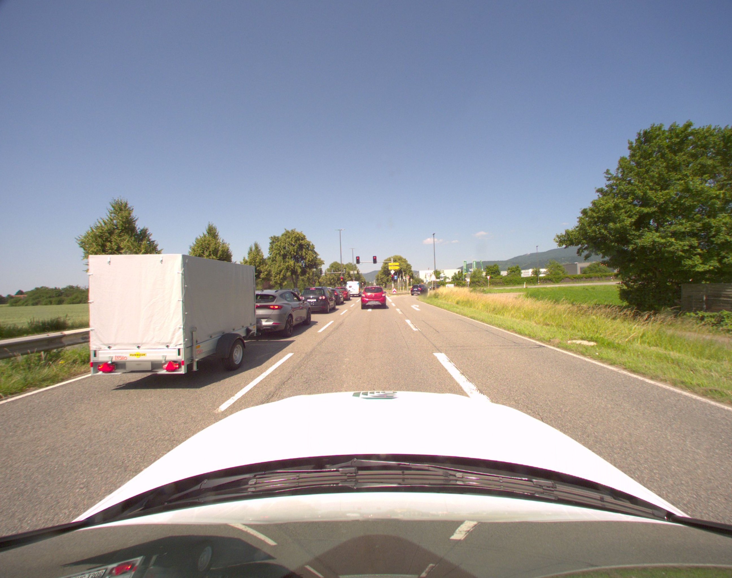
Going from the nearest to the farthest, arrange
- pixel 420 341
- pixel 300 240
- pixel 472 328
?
pixel 420 341, pixel 472 328, pixel 300 240

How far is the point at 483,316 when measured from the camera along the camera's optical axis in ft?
40.6

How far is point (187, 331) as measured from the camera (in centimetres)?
417

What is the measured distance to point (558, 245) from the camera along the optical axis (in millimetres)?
15267

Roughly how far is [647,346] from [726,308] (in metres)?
9.41

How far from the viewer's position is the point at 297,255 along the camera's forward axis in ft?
242

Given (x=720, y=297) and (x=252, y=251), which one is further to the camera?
(x=252, y=251)

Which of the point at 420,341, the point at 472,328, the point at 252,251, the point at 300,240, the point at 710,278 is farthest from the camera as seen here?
the point at 300,240

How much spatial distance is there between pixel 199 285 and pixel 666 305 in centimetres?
1922

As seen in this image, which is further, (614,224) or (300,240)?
(300,240)

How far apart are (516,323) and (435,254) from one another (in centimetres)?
5118

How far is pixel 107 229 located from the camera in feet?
73.5

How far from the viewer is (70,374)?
4.94m

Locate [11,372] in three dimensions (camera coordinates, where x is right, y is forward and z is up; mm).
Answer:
(-5884, 4485, -1368)

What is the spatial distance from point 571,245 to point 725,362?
11704 mm

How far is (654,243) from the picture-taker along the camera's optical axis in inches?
472

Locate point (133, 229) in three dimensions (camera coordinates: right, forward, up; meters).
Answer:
(-20.44, 23.53, 4.93)

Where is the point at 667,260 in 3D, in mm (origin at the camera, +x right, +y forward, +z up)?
(13232, 12225, 1183)

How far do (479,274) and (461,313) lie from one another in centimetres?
7034

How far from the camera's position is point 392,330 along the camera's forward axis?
9477 mm

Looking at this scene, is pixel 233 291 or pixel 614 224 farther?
pixel 614 224

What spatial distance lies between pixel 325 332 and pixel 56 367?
5942 mm

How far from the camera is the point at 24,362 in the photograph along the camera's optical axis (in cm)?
510
